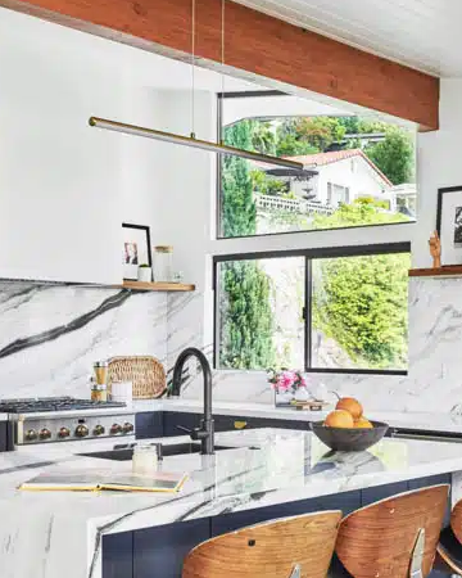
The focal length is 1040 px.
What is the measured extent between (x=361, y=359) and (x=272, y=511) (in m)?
3.17

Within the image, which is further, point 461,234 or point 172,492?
point 461,234

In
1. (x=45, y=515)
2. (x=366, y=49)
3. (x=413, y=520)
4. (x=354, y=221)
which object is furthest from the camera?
(x=354, y=221)

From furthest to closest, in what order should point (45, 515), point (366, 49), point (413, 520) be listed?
point (366, 49) → point (413, 520) → point (45, 515)

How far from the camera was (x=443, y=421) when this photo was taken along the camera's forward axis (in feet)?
18.0

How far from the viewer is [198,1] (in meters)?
4.48

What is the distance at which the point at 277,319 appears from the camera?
23.0ft

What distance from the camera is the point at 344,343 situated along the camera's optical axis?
21.7 feet

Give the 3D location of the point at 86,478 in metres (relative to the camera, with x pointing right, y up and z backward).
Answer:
(-0.40, -0.53, -2.87)

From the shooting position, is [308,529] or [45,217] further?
[45,217]

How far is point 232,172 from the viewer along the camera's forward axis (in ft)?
23.8

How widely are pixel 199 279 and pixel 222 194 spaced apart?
61 cm

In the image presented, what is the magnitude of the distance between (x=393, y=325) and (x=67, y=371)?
2.09 metres

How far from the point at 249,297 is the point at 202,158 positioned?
1.01m

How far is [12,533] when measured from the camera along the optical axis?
2.61m

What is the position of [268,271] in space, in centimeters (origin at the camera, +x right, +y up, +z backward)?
(26, 11, -705)

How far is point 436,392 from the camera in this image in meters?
6.02

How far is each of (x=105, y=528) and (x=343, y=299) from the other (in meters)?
4.38

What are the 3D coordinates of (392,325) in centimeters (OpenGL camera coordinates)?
(99, -23, -640)

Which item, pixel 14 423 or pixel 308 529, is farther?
pixel 14 423

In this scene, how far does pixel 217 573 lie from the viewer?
95.6 inches

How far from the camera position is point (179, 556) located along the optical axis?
119 inches

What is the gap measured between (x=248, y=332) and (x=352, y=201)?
1185 millimetres
